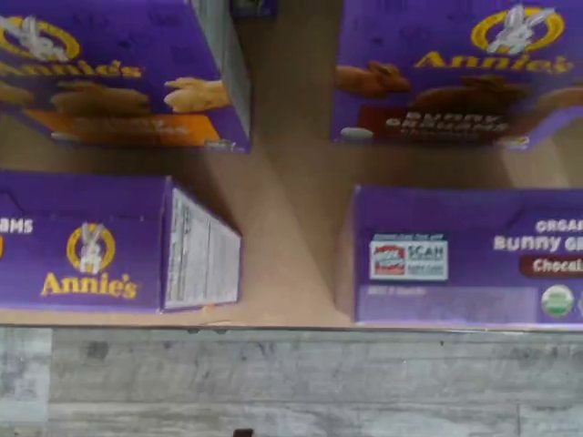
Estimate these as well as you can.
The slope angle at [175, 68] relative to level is 87 degrees.
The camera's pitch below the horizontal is 84 degrees.
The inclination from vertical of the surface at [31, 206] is 90 degrees.
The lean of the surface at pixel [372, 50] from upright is 3 degrees.
